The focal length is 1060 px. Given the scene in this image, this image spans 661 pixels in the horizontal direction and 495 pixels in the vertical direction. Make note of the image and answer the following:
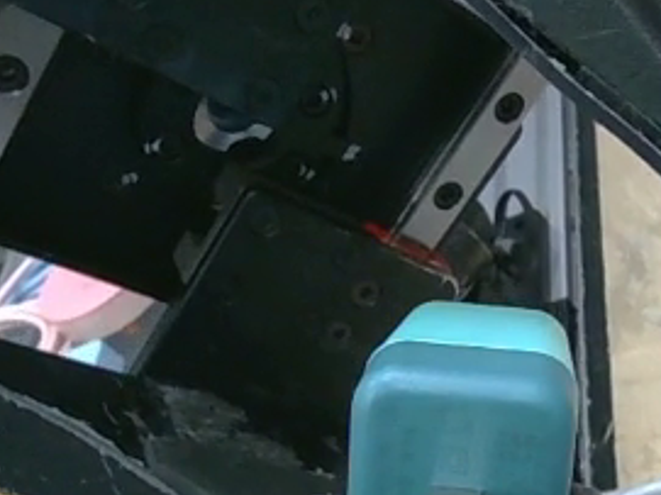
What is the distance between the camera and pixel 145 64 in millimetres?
168

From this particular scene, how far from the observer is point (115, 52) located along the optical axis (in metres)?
0.17

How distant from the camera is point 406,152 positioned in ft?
0.64

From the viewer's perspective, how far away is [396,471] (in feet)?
0.40

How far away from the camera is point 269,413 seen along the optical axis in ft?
0.65

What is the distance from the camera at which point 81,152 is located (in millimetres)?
189

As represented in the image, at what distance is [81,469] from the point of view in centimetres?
16.9

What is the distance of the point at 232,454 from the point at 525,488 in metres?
0.07

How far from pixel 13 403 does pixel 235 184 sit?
52mm

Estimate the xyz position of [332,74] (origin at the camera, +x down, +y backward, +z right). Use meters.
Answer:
(-0.027, -0.178, 0.001)

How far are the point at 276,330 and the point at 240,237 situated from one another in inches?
0.81

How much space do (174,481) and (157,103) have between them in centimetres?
6.4

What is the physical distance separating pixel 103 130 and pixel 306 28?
41 millimetres

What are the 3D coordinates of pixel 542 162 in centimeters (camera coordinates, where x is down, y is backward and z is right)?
(-5.2, -65.9, 13.2)

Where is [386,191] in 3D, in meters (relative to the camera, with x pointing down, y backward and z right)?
(-0.010, -0.199, 0.011)

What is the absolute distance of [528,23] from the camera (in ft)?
0.46

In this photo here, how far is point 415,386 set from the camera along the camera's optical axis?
0.398ft
